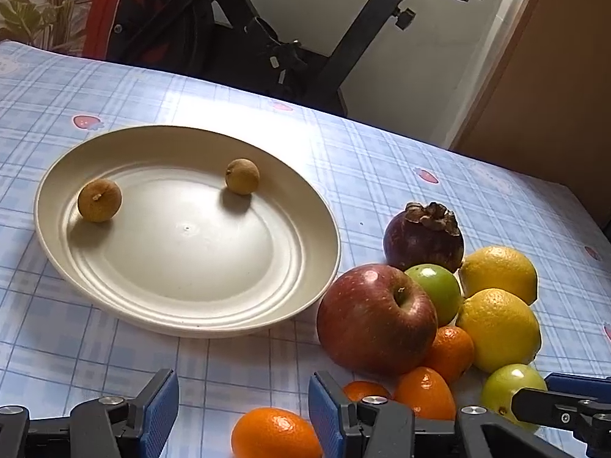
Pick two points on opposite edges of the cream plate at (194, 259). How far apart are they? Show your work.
Physical size ≈ 19.1 cm
Edge pixels: (37, 194), (337, 269)
Apparent size = √((337 − 37)² + (269 − 194)²) = 309 px
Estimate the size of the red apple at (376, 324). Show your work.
Physical size ≈ 5.8 cm
Edge pixels: (371, 372), (383, 264)
Apparent size = √((383 − 371)² + (372 − 264)²) = 109 px
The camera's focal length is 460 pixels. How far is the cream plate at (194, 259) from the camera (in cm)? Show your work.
Depth = focal length × physical size / apparent size = 460 × 19.1 / 309 = 28.4 cm
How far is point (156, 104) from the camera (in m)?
0.422
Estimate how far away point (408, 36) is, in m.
1.097
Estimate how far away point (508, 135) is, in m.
0.622
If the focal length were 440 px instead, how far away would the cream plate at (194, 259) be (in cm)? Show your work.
Depth = focal length × physical size / apparent size = 440 × 19.1 / 309 = 27.2 cm
